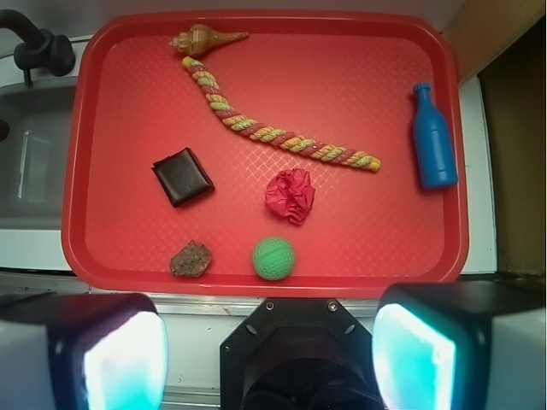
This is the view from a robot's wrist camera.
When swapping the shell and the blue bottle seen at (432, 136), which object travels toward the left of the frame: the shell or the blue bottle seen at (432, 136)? the blue bottle
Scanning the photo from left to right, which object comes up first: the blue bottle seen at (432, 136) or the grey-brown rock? the grey-brown rock
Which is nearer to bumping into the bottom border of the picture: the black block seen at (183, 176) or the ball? the ball
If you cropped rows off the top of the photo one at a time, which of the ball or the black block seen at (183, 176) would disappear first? the black block
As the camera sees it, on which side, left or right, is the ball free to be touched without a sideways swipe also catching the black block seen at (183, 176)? right
